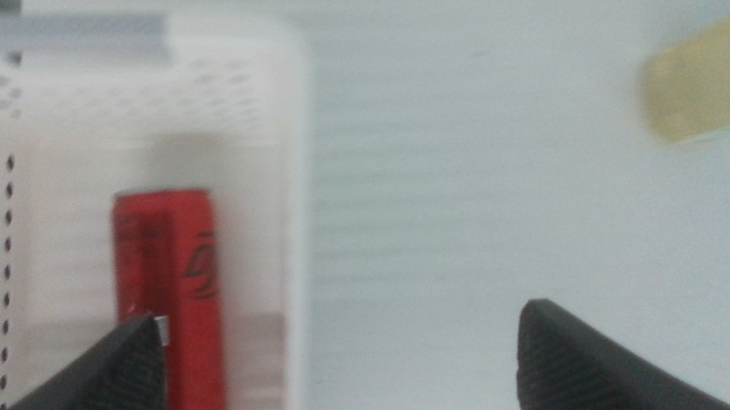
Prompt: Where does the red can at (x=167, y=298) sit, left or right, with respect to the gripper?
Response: left

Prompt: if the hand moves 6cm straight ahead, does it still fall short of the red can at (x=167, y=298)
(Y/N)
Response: Y

